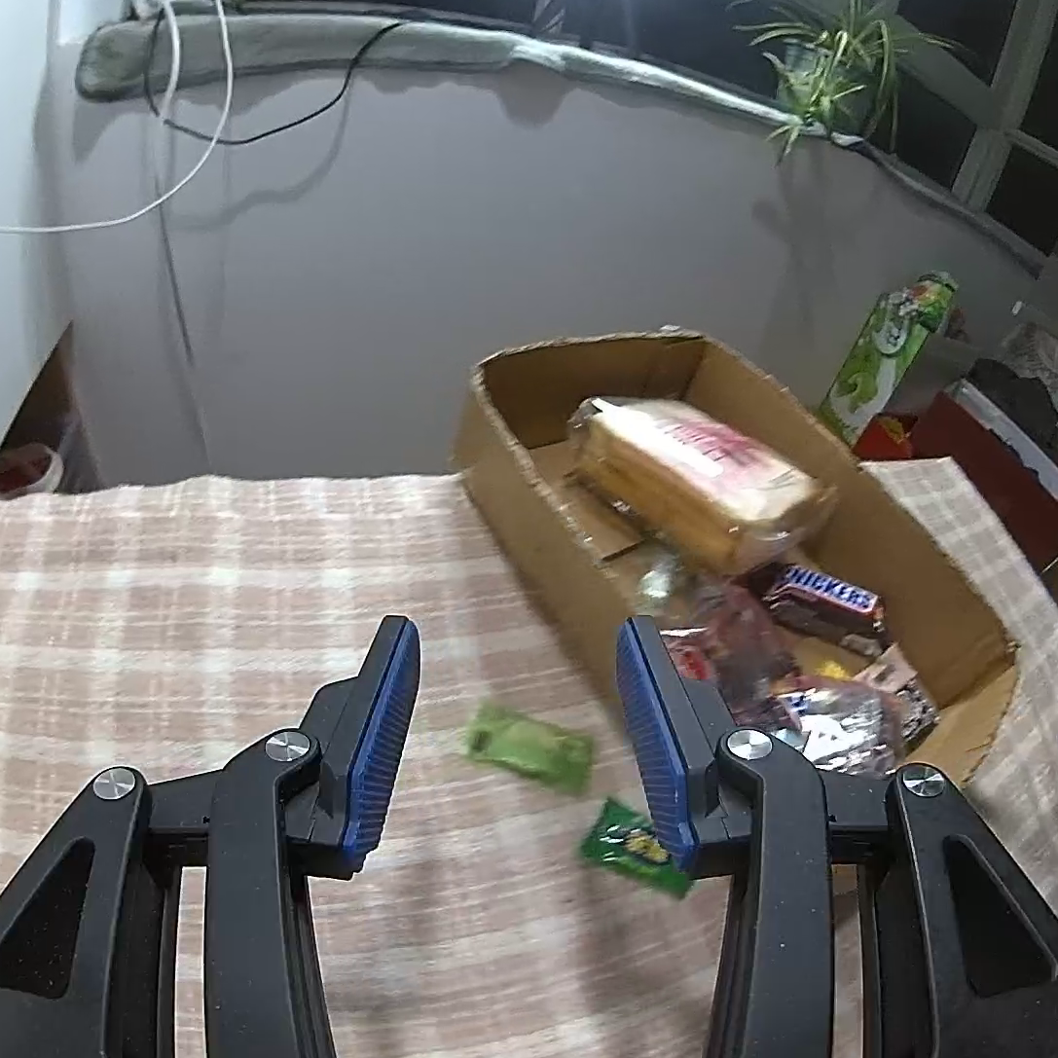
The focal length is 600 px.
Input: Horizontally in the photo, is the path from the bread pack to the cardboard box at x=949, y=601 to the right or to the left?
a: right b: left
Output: a
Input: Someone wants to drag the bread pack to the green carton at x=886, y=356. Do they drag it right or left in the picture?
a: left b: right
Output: b
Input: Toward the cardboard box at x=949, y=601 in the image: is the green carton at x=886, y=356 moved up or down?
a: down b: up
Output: a
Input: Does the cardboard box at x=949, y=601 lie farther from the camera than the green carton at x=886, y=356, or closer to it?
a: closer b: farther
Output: a
